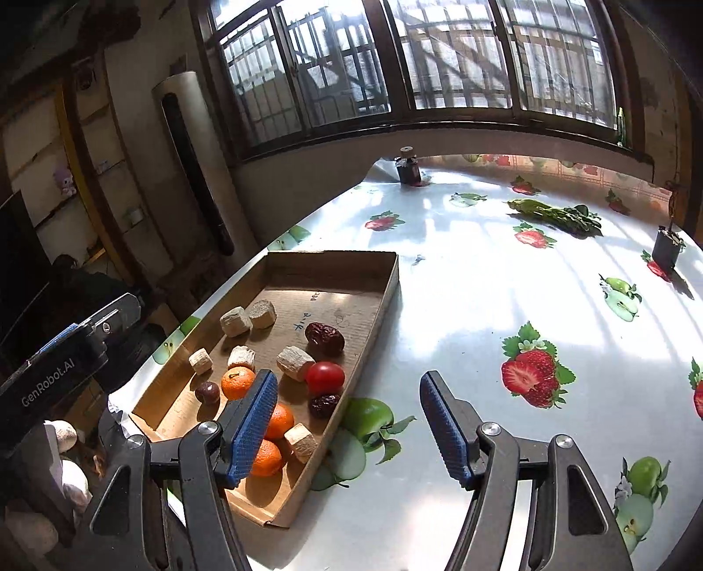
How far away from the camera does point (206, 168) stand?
1.512 meters

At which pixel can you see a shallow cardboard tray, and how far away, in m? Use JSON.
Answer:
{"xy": [334, 264], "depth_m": 0.354}

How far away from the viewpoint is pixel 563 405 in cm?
15.7

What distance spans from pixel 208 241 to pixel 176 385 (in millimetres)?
1866

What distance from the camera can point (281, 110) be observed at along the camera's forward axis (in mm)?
1508

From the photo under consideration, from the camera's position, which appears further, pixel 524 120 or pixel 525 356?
pixel 524 120

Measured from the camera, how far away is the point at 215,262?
4.904 feet

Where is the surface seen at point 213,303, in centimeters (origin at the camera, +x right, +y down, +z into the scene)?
(-19.5, 0.0, 36.0)

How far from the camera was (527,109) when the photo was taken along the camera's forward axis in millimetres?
831

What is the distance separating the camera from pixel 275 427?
0.611ft

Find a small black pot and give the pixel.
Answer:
[668, 246]

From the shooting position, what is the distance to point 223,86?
1.401 m

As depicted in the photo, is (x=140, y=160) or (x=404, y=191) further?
(x=140, y=160)

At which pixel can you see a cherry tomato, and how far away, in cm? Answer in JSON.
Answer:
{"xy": [325, 377], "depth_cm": 21.5}

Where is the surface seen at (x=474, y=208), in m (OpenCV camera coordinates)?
(0.246, -0.184, 0.457)

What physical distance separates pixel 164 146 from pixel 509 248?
2075 mm

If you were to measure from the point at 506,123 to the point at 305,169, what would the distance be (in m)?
1.212

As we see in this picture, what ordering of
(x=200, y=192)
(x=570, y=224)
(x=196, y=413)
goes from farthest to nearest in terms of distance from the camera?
(x=200, y=192) > (x=570, y=224) > (x=196, y=413)

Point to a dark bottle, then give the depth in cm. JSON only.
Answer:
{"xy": [409, 169], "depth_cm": 61.4}

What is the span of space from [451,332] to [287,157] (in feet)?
5.540

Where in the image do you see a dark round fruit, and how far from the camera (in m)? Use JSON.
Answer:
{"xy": [208, 392], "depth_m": 0.230}

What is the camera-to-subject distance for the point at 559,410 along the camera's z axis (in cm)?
15.6
